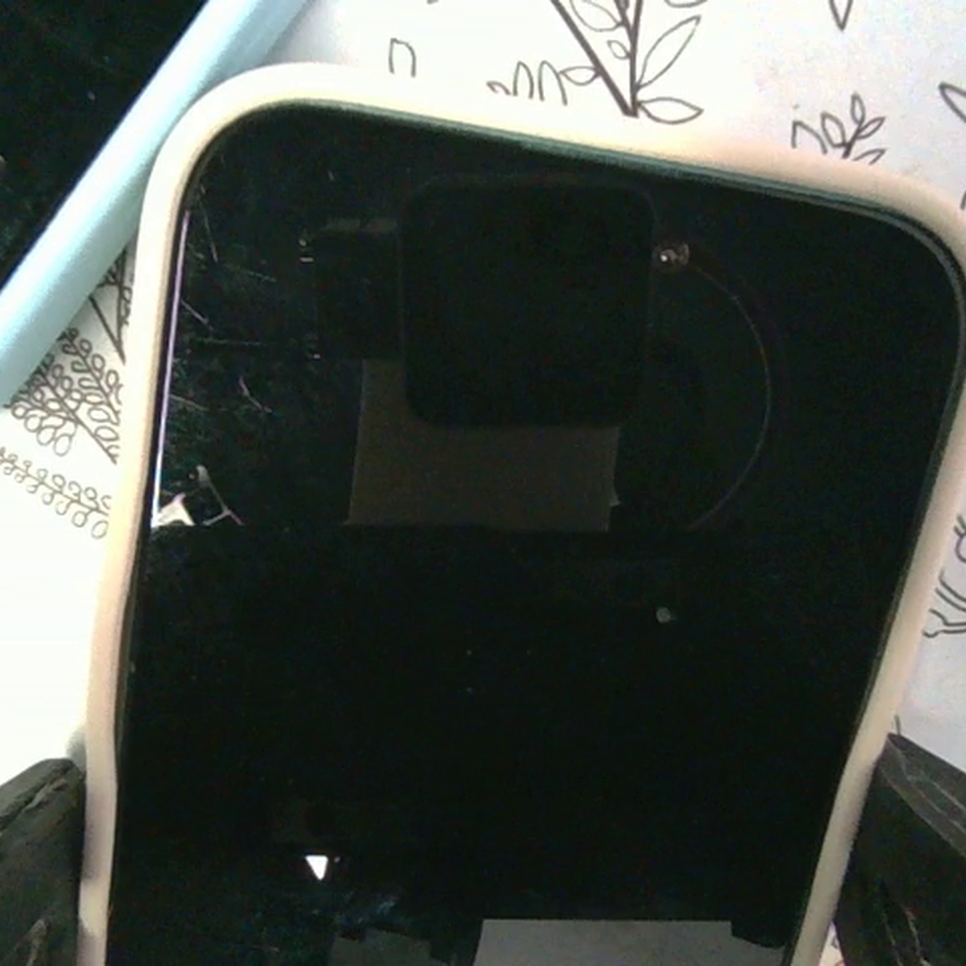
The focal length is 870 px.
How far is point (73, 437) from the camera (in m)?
0.088
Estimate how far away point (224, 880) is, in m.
0.088
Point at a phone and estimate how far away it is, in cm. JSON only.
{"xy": [568, 361], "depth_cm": 8.2}
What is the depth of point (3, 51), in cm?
7.1
